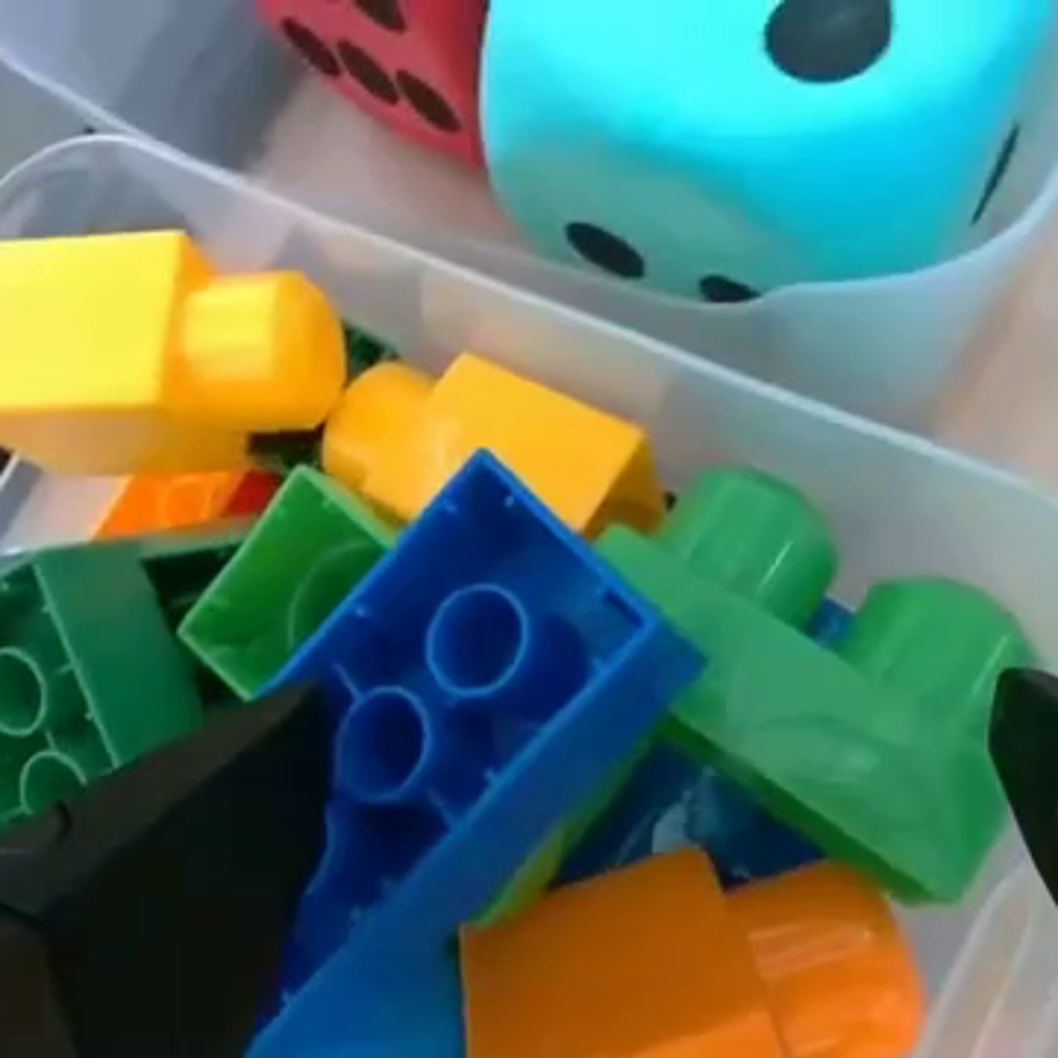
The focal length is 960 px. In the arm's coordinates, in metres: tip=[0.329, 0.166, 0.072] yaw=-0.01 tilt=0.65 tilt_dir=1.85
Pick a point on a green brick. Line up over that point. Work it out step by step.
Green brick: at (315, 542)
Going straight down, the gripper lands at: (657, 704)
Offset right in the image ≈ -0.048 m
Offset up in the image ≈ 0.024 m
Image right, in the arm's axes = (cos(yaw), sin(yaw)) = (cos(-0.01), sin(-0.01)) = (1.000, -0.010)
Image up, in the arm's axes = (-sin(yaw), cos(yaw)) = (0.010, 1.000)
Move = offset right * image right + offset up * image up = -0.048 * (1.000, -0.010) + 0.024 * (0.010, 1.000) = (-0.048, 0.024) m
Goal = tip + move = (0.329, 0.166) + (-0.048, 0.024) = (0.281, 0.190) m
Length of the move = sqrt((-0.048)^2 + 0.024^2) = 0.054 m
Lined up to begin with (within 0.02 m)? 0.054 >= 0.02, so no
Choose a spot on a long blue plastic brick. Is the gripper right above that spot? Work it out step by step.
Long blue plastic brick: at (498, 665)
Going straight down, the gripper lands at: (657, 704)
Offset right in the image ≈ -0.016 m
Offset up in the image ≈ 0.004 m
Image right, in the arm's axes = (cos(yaw), sin(yaw)) = (cos(-0.01), sin(-0.01)) = (1.000, -0.010)
Image up, in the arm's axes = (-sin(yaw), cos(yaw)) = (0.010, 1.000)
Move = offset right * image right + offset up * image up = -0.016 * (1.000, -0.010) + 0.004 * (0.010, 1.000) = (-0.016, 0.004) m
Goal = tip + move = (0.329, 0.166) + (-0.016, 0.004) = (0.313, 0.170) m
Length of the move = sqrt((-0.016)^2 + 0.004^2) = 0.016 m
Lined up (within 0.02 m)? 0.016 < 0.02, so yes
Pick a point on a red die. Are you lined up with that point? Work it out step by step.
Red die: at (395, 48)
Going straight down, the gripper lands at: (657, 704)
Offset right in the image ≈ -0.055 m
Offset up in the image ≈ 0.136 m
Image right, in the arm's axes = (cos(yaw), sin(yaw)) = (cos(-0.01), sin(-0.01)) = (1.000, -0.010)
Image up, in the arm's axes = (-sin(yaw), cos(yaw)) = (0.010, 1.000)
Move = offset right * image right + offset up * image up = -0.055 * (1.000, -0.010) + 0.136 * (0.010, 1.000) = (-0.054, 0.137) m
Goal = tip + move = (0.329, 0.166) + (-0.054, 0.137) = (0.275, 0.303) m
Length of the move = sqrt((-0.054)^2 + 0.137^2) = 0.147 m
Lined up (within 0.02 m)? 0.147 >= 0.02, so no
